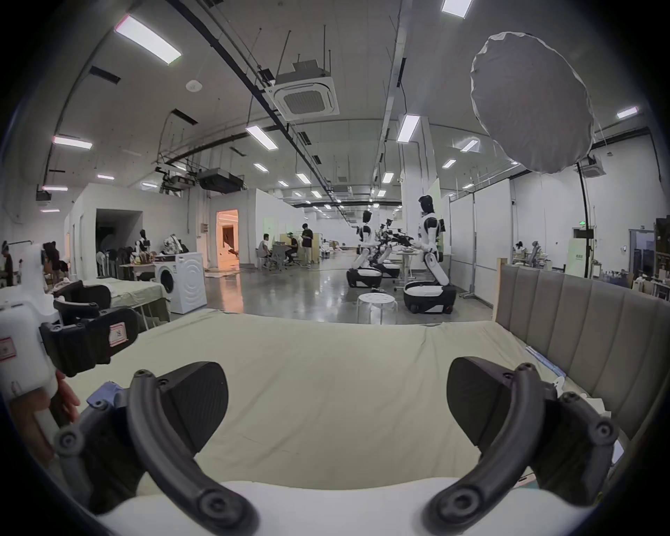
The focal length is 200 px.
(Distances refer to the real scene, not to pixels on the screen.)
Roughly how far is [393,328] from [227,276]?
18.929 feet

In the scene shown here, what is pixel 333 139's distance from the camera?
6.546 metres

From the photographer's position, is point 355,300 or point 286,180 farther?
point 286,180

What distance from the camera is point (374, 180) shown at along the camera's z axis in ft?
25.483

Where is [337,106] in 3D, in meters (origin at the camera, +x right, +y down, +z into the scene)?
(0.042, -2.787, 2.701)

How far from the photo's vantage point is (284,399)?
487mm

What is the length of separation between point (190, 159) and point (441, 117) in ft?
30.054

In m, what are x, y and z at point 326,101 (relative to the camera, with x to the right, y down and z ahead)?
(-0.132, -2.752, 2.533)

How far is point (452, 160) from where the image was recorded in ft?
22.163

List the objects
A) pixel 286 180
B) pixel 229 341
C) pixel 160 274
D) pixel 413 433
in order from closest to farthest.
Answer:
pixel 413 433, pixel 229 341, pixel 160 274, pixel 286 180

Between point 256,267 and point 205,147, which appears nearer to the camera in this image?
point 205,147

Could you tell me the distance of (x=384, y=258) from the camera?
5.186m

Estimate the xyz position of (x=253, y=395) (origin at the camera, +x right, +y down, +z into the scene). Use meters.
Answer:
(-0.242, 0.382, 0.485)

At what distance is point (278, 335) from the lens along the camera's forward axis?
0.922 metres

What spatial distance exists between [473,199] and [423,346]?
317.9 cm

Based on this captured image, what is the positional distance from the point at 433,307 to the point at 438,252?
29.32 inches

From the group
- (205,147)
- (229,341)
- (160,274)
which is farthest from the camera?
(205,147)

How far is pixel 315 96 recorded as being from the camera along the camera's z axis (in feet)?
7.831

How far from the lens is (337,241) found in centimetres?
785.6

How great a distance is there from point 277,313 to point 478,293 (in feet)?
10.585

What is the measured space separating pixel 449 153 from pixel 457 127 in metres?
1.322

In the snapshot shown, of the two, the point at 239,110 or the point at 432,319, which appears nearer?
the point at 432,319

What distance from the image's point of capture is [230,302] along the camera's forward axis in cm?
310.8
